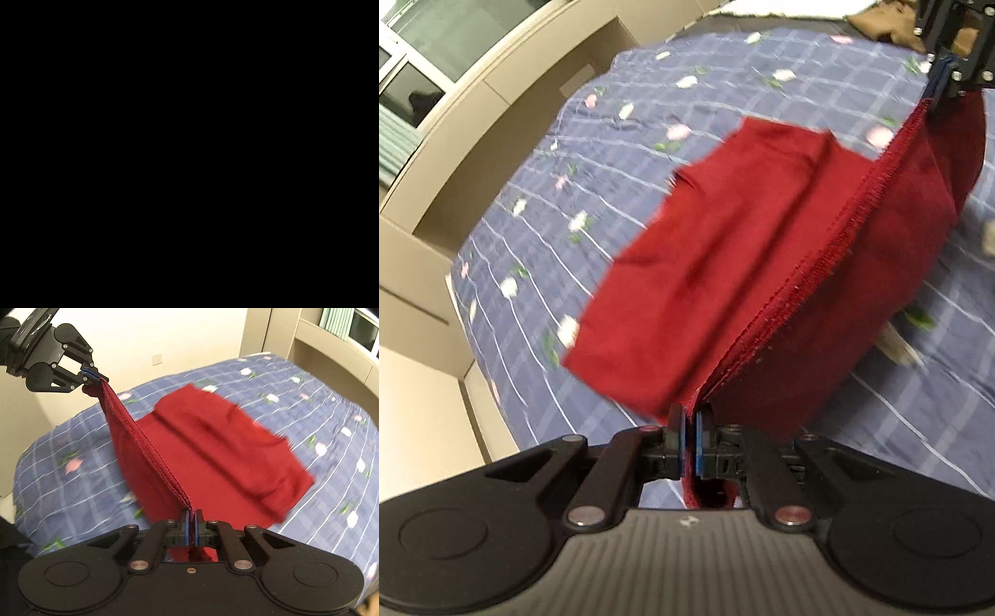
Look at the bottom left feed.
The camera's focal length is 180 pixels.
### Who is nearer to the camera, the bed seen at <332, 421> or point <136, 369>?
bed seen at <332, 421>

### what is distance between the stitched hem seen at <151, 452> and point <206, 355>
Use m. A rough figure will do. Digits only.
1.60

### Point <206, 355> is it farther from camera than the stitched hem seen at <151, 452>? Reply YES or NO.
YES

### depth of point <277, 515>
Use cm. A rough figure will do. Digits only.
32

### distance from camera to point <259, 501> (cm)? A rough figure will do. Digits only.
34

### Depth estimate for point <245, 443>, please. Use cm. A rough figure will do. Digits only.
42

